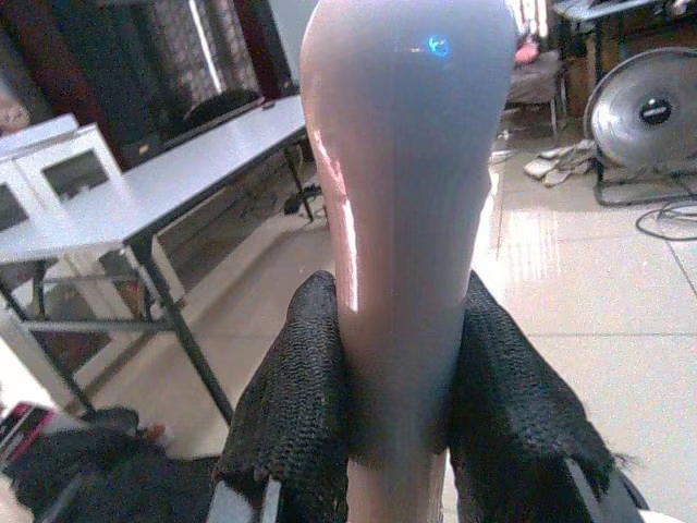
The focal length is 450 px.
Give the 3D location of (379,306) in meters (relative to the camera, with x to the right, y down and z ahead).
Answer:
(0.004, 0.006, 0.065)

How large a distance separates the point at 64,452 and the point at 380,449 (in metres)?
1.106

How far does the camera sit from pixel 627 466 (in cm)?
84.3

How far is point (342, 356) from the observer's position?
2.82 inches

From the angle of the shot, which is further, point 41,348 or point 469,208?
point 41,348

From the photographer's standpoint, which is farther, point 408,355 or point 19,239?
point 19,239

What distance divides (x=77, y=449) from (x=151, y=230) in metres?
0.497

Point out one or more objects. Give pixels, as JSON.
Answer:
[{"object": "floor fan", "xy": [643, 121]}]

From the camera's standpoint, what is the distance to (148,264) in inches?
32.47

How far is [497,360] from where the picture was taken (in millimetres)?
72

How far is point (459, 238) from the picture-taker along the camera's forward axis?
64 mm

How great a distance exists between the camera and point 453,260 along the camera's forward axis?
2.52 inches

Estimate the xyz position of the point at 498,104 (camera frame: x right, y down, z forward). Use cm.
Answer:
(2.1, -2.3, 6.4)

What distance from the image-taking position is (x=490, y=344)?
0.243 feet

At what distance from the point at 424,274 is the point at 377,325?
0.010 meters

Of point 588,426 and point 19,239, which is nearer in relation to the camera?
point 588,426

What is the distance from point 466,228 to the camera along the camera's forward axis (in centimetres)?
6.5

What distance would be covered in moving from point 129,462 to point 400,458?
1050 mm
